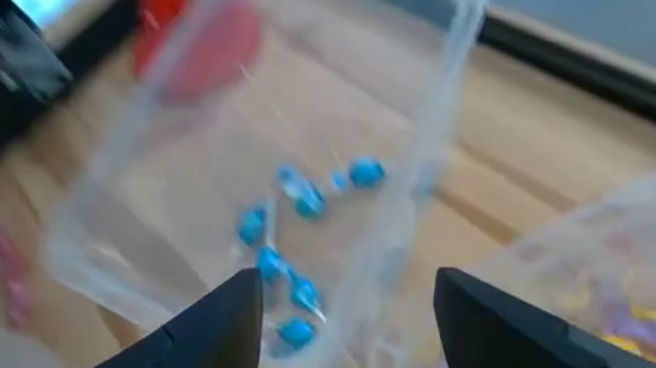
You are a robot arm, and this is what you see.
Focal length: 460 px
Quick one: depth of the spot at (63, 82) in inches? Just the number.

22.1

Now determine: the spot at (256, 92) or the spot at (328, 308), which is farther from the camera?

spot at (256, 92)

Identify whichever of the spot at (486, 40) and the spot at (595, 77) lies farther from the camera.

spot at (486, 40)

Estimate how far from the lens the spot at (252, 196) is. In inches, please. Just the number.

16.5

